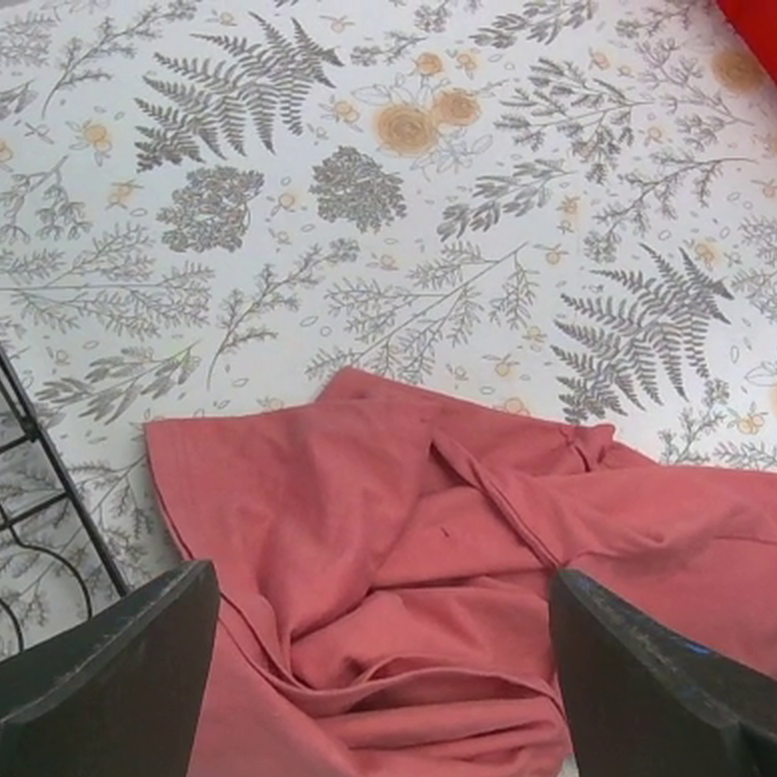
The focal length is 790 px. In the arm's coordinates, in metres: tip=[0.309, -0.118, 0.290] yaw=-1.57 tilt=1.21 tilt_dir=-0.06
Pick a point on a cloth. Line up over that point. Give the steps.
Cloth: pixel (387, 525)
Spot straight below the gripper: (303, 680)
Offset right in the picture ~ 0.041 m
Offset up in the picture ~ 0.079 m
Picture right, in the arm's axes = (cos(yaw), sin(yaw)) = (cos(-1.57), sin(-1.57)) = (0.001, -1.000)
Picture up, in the arm's axes = (-sin(yaw), cos(yaw)) = (1.000, 0.001)
Move = offset right * picture right + offset up * picture up = 0.041 * (0.001, -1.000) + 0.079 * (1.000, 0.001) = (0.079, -0.041) m
Target = tip + move = (0.309, -0.118) + (0.079, -0.041) = (0.388, -0.159) m
Distance to move = sqrt(0.079**2 + (-0.041)**2) = 0.089 m
Lined up already (within 0.02 m)? 0.089 >= 0.02, so no
